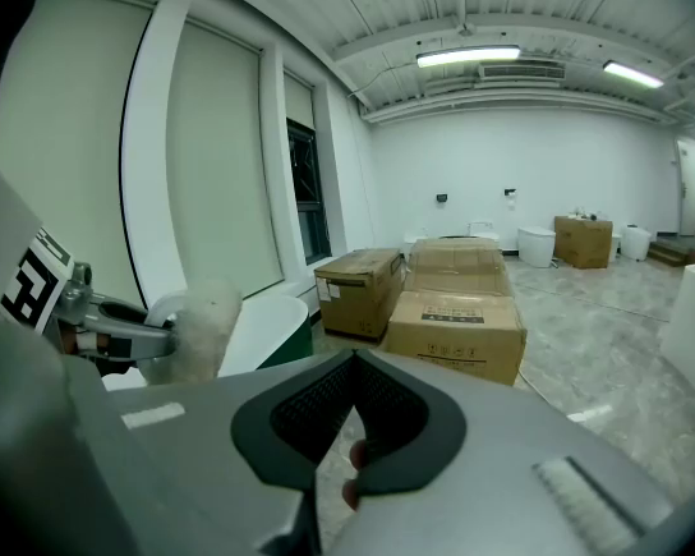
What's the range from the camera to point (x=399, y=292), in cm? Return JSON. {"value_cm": 169.5}
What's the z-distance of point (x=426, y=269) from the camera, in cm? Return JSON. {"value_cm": 105.0}
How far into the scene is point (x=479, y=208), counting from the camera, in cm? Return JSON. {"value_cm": 260.9}
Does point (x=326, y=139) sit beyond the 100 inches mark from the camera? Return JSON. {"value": false}
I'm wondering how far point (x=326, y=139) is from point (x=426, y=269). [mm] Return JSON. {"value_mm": 1915}
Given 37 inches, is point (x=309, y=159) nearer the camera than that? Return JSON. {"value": false}
